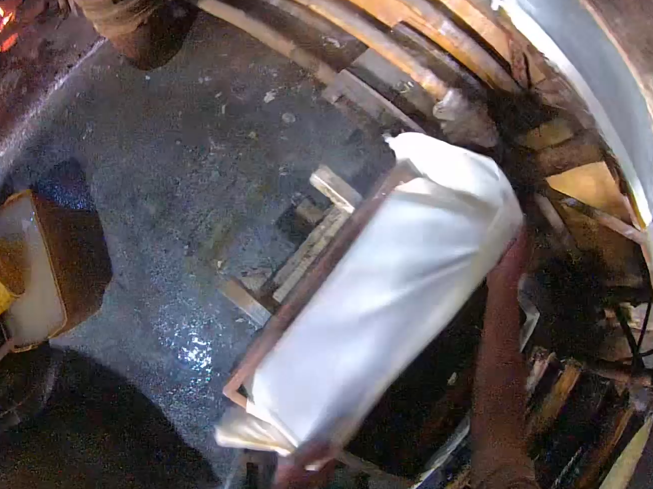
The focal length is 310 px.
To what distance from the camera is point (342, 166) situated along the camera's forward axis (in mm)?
1213

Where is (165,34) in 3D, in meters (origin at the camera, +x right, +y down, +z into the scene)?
(-0.703, -0.971, 1.025)

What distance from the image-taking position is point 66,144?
0.979 meters

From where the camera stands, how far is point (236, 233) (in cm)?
112.6

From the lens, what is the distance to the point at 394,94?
93.1 centimetres

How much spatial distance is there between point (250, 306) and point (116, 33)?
4.963 feet

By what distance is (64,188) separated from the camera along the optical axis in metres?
0.977

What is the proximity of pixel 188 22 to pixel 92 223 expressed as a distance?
1.026 metres

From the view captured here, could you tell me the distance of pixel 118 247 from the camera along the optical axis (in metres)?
1.018

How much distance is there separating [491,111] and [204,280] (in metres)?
1.129

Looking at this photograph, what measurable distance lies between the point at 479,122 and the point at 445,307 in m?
0.571

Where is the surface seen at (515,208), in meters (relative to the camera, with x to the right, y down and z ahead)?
(0.358, -0.065, 0.501)

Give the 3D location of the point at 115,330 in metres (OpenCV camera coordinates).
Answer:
(-0.830, 0.351, 0.986)

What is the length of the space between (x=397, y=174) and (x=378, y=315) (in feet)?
0.909

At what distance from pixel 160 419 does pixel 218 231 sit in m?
0.860

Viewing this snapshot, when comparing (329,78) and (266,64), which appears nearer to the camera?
(329,78)

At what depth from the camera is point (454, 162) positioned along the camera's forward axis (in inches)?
22.29

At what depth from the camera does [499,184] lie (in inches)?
19.78

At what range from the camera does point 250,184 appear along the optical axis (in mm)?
1142
